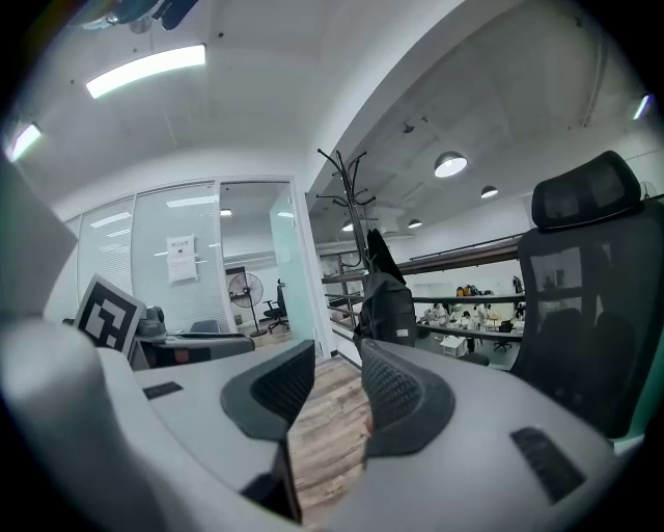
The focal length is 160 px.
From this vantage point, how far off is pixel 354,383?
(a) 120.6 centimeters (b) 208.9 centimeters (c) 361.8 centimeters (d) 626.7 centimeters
a

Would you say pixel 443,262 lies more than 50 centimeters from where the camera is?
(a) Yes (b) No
a

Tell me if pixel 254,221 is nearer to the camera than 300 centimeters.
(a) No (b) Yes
a

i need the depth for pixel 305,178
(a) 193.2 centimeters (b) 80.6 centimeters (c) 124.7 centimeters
a

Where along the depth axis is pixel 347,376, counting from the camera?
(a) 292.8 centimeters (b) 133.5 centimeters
b

